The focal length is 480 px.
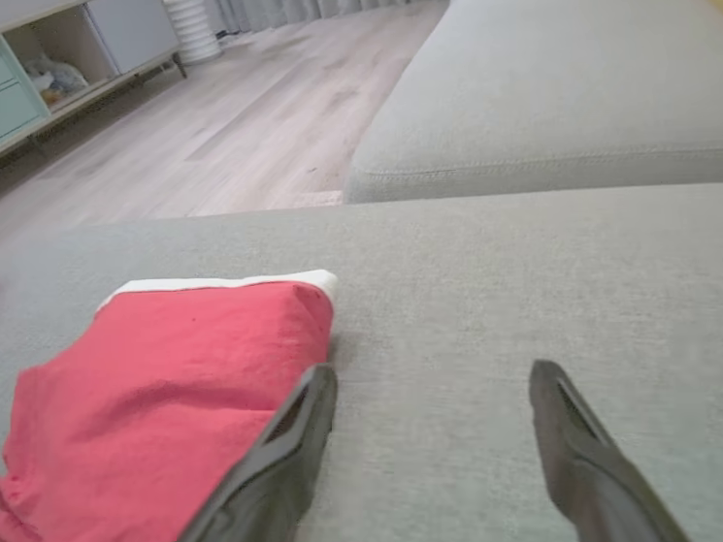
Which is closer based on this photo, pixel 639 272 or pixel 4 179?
pixel 639 272

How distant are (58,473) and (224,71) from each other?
121.57 inches

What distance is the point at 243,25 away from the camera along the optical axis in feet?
12.684

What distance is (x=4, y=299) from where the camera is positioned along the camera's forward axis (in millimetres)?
482

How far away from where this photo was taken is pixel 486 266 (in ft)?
1.024

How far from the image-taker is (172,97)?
2755mm

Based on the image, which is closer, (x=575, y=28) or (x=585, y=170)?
(x=585, y=170)

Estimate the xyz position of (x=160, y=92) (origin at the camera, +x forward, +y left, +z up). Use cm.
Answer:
(289.1, 107.0, 95.0)

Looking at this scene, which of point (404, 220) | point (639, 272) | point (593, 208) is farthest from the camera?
point (404, 220)

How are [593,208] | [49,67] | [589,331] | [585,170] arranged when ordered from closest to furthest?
1. [589,331]
2. [593,208]
3. [585,170]
4. [49,67]

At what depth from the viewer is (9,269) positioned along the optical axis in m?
0.550

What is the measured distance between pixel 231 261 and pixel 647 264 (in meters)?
0.309

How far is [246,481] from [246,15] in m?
4.247

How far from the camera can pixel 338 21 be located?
11.192 feet

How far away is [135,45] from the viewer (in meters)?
2.690

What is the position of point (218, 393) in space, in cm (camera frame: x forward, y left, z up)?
(22.0, 6.4, -5.5)

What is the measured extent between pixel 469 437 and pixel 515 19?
891mm

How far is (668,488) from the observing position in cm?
16.7

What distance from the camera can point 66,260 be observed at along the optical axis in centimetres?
52.0

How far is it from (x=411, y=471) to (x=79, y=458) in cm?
14.1

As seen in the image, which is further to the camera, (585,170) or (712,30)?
(712,30)

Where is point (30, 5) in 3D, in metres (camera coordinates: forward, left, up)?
(2.606, 1.558, 1.250)
